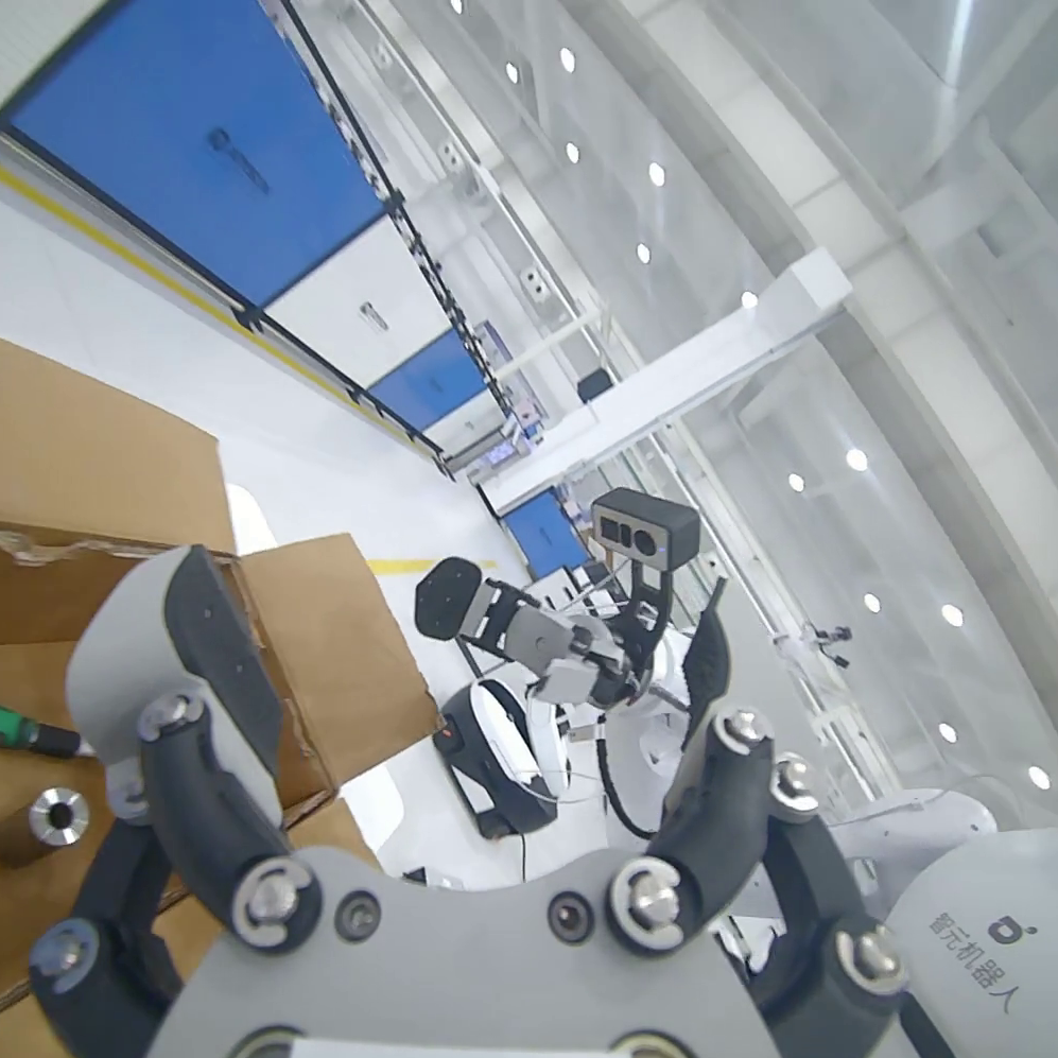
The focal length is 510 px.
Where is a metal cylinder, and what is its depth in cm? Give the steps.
Position in the image: (54, 818)
Endpoints: (28, 804), (51, 852)
Size in pixels = √((51 - 28)² + (852 - 804)²) = 53 px
True size ≈ 3.5 cm
Depth = focal length · true size / size in pixels = 510 · 3.5 / 53 = 33.7 cm
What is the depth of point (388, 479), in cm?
393.7
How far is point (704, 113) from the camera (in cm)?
413.9
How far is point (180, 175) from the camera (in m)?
2.013
